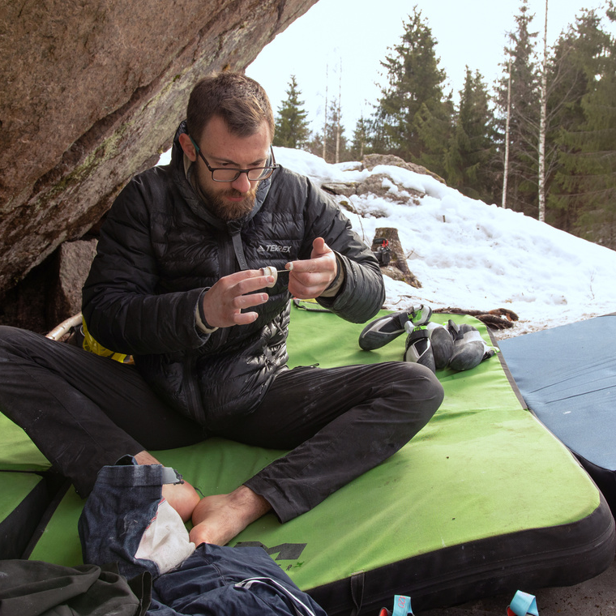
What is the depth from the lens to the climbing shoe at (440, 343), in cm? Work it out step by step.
Edges: (431, 321), (441, 369)
Physical span across the view ~ 25.7 cm
Span in the image = sqrt((441 - 431)**2 + (369 - 321)**2) = 49 px
Focal length ~ 550 px
Depth = focal length * physical span / span in the image = 550 * 25.7 / 49 = 288.5 cm
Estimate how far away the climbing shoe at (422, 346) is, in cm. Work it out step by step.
Edges: (424, 325), (424, 365)
Physical span across the view ~ 21.0 cm
Span in the image = 365 - 325 = 40 px
Depth = focal length * physical span / span in the image = 550 * 21.0 / 40 = 288.8 cm
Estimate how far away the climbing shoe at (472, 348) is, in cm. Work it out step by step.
Edges: (467, 323), (467, 370)
Physical span across the view ~ 24.0 cm
Span in the image = 370 - 323 = 47 px
Depth = focal length * physical span / span in the image = 550 * 24.0 / 47 = 280.9 cm
